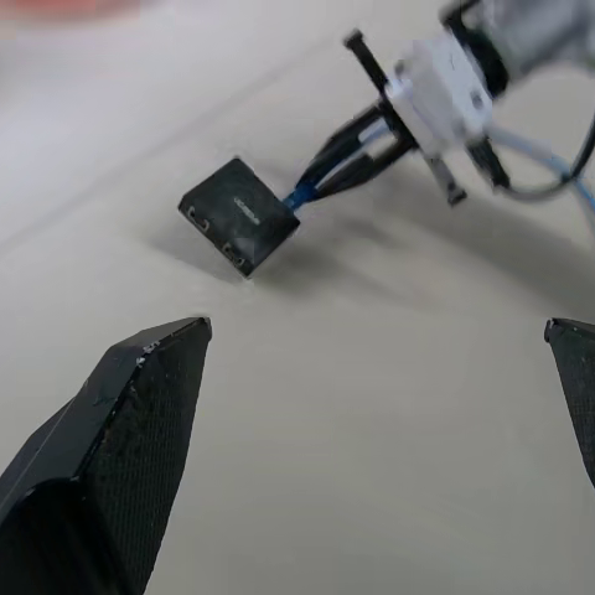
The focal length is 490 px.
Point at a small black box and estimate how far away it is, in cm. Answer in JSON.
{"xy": [232, 207], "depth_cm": 27.2}
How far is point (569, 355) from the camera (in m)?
0.092
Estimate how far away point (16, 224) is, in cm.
25.4
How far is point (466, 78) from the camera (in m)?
0.249
